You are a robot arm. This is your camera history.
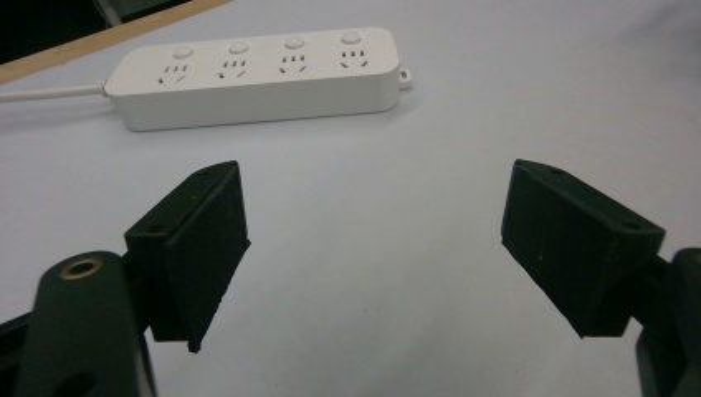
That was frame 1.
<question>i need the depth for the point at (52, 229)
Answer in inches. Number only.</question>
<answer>8.2</answer>
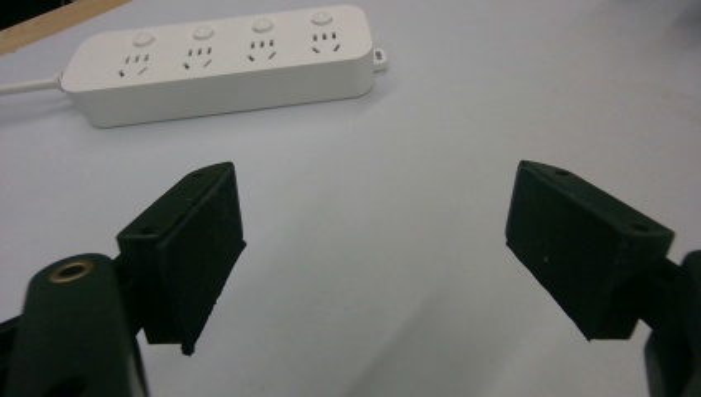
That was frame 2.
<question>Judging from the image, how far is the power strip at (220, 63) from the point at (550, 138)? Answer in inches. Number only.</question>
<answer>8.4</answer>
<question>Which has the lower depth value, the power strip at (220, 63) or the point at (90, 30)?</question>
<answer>power strip at (220, 63)</answer>
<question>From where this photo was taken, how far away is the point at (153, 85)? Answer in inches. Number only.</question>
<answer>8.8</answer>
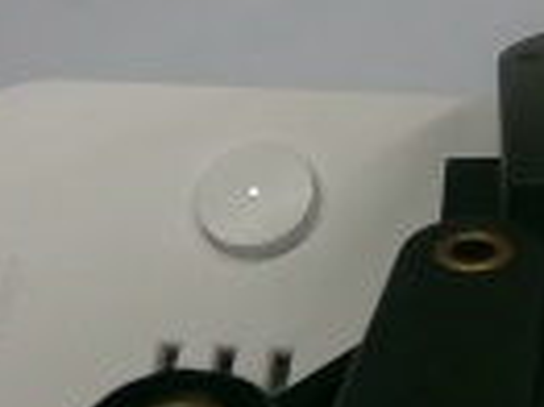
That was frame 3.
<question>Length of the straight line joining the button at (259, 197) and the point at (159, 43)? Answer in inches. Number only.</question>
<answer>2.8</answer>
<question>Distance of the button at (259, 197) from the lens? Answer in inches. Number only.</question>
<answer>4.4</answer>
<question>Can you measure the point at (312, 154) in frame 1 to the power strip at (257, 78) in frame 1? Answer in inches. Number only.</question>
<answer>2.5</answer>
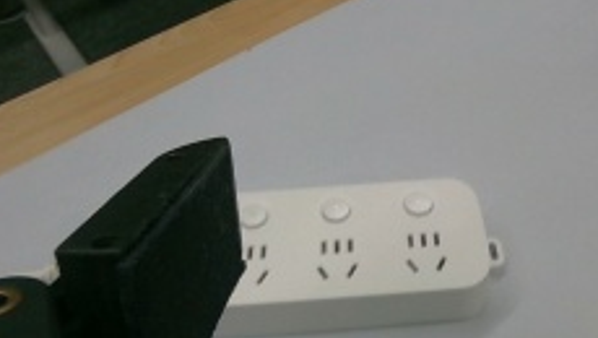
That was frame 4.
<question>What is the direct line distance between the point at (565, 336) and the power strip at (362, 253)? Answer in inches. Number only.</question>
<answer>4.3</answer>
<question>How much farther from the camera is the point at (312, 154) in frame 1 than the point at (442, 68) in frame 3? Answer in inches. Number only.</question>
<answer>3.2</answer>
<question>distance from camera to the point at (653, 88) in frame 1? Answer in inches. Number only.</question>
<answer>10.2</answer>
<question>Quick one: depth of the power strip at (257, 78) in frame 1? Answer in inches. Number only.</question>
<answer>9.4</answer>
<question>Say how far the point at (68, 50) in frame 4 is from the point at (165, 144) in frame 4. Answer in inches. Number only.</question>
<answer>59.0</answer>
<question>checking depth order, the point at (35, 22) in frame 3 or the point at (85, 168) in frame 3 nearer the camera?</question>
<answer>point at (85, 168) in frame 3</answer>
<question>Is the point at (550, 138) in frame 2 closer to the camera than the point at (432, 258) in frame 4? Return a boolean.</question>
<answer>true</answer>
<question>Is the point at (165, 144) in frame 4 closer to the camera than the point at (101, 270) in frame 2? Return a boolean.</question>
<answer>false</answer>
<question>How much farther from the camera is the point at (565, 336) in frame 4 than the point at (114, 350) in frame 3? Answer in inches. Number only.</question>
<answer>5.7</answer>
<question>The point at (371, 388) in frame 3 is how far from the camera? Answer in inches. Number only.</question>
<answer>2.4</answer>
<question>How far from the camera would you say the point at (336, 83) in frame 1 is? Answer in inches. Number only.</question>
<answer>9.5</answer>
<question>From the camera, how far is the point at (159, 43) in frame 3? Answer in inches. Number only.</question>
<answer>6.8</answer>
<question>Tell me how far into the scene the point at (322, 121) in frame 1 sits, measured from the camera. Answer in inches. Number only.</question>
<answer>10.2</answer>
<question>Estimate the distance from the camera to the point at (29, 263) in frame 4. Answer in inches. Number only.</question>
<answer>13.4</answer>
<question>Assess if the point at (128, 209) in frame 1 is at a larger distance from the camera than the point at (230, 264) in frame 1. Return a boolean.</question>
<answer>true</answer>
